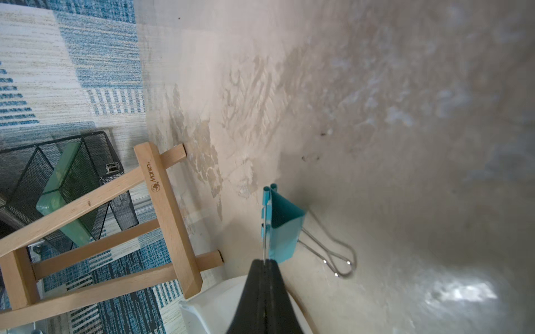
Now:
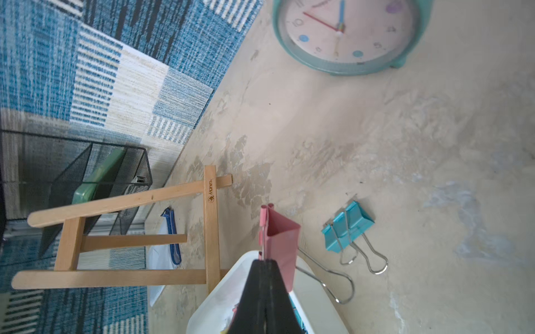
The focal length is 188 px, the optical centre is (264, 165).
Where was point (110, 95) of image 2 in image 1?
[12, 82]
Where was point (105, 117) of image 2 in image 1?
[31, 111]
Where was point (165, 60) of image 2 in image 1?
[39, 2]
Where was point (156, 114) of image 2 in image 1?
[88, 87]
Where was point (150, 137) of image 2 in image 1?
[102, 116]
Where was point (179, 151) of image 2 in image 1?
[145, 120]
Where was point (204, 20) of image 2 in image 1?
out of view
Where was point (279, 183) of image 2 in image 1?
[222, 148]
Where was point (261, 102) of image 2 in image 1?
[172, 21]
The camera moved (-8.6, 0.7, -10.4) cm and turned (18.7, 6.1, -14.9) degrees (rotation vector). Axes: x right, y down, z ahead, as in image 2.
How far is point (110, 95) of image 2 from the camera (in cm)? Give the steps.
Same point in image 1: (12, 82)
Lens distortion: small, but non-square pixels can throw off triangulation
Depth ≈ 42.7 cm
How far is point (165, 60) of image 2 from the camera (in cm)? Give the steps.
Same point in image 1: (39, 2)
Lens distortion: small, but non-square pixels can throw off triangulation
Depth ≈ 41.6 cm
